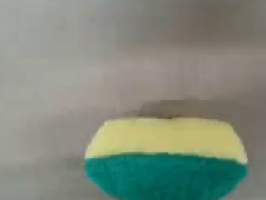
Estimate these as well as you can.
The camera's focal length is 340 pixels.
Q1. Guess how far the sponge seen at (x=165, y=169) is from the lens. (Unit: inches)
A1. 5.2 in

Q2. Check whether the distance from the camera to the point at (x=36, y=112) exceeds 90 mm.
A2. Yep

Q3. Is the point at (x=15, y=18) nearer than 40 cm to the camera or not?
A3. Yep

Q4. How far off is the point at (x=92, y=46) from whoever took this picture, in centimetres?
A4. 17.8 cm

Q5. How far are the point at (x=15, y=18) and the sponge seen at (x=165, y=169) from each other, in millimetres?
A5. 109 mm

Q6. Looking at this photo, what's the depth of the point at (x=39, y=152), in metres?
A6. 0.211 m

